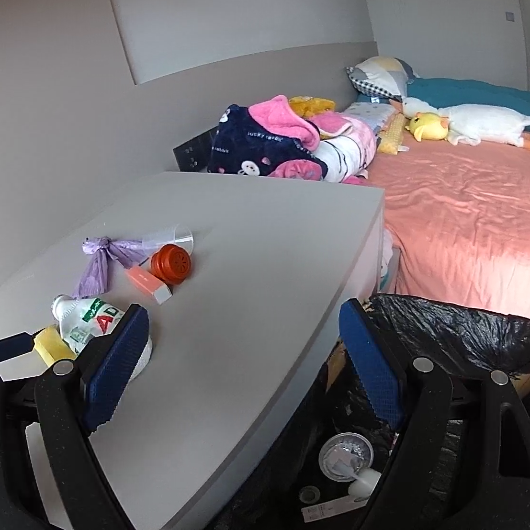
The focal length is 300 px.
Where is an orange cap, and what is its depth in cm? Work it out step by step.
Position in the image: (170, 263)
Endpoints: (158, 251), (185, 278)
Span in the image = sqrt((185 - 158)^2 + (278 - 251)^2) = 38 px
Real span: about 4.2 cm
Depth = focal length * real span / span in the image = 300 * 4.2 / 38 = 33.2 cm
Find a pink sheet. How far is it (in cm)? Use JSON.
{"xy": [492, 226], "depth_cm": 62.9}
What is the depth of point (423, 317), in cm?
31.2
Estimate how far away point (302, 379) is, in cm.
23.2
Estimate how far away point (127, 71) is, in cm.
53.7
